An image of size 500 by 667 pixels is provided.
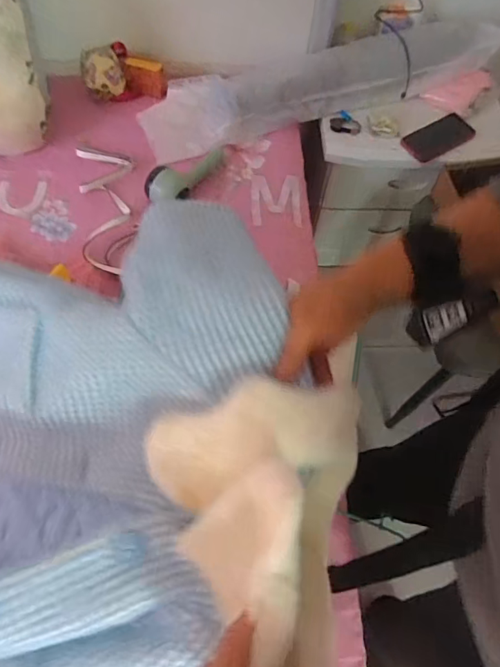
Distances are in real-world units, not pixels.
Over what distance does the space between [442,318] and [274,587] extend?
0.230 meters

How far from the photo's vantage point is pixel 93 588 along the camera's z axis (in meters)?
0.337

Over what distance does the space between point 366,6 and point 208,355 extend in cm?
110.8

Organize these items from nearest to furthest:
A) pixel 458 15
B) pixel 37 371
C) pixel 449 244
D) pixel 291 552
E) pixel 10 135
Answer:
pixel 291 552
pixel 449 244
pixel 37 371
pixel 10 135
pixel 458 15

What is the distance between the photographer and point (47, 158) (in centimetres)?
96.9

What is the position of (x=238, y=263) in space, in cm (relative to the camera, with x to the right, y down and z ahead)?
(-1.0, -6.4, 44.1)

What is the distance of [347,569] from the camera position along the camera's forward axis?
510mm

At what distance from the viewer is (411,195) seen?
3.935 feet

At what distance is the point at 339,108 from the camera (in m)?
1.077

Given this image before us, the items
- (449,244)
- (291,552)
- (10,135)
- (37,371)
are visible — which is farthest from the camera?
(10,135)

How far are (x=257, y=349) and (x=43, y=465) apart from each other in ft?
0.773

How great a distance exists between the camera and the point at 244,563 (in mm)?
319

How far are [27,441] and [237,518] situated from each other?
235 millimetres

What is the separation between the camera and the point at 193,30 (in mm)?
1195

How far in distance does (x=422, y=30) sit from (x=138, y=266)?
1.036m

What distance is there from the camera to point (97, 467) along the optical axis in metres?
0.432

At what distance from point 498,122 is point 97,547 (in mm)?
1169

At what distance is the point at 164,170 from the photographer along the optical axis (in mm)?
893

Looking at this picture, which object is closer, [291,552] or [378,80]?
[291,552]

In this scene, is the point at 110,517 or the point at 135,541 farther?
the point at 110,517

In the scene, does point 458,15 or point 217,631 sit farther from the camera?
point 458,15

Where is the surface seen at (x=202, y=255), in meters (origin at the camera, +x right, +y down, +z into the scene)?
(-0.044, -0.073, 0.449)

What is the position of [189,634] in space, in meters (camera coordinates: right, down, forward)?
(-0.042, 0.209, 0.338)
